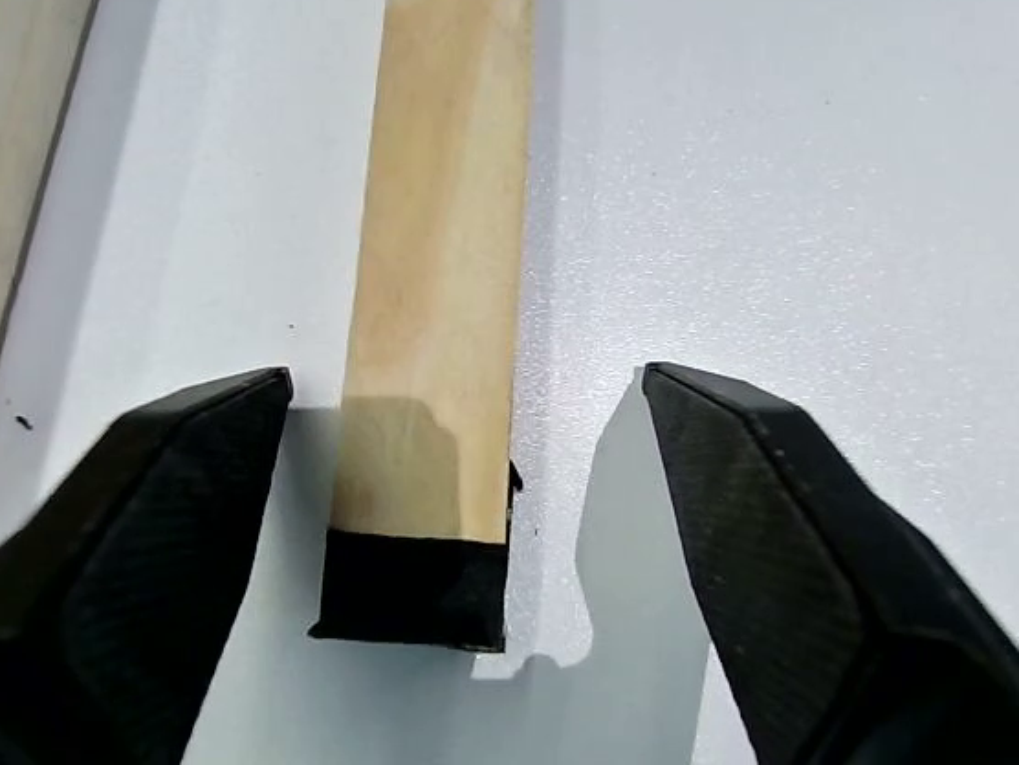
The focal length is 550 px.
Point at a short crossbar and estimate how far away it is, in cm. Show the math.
Pixel: (442, 235)
Endpoints: (358, 257), (519, 269)
Size in the image = sqrt((519 - 358)^2 + (269 - 257)^2) = 161 px
Physical size ≈ 2.8 cm
Distance = focal length * physical size / size in the image = 550 * 2.8 / 161 = 9.6 cm
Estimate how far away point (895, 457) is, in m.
0.104
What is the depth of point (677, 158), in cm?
11.6
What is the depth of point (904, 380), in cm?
10.6
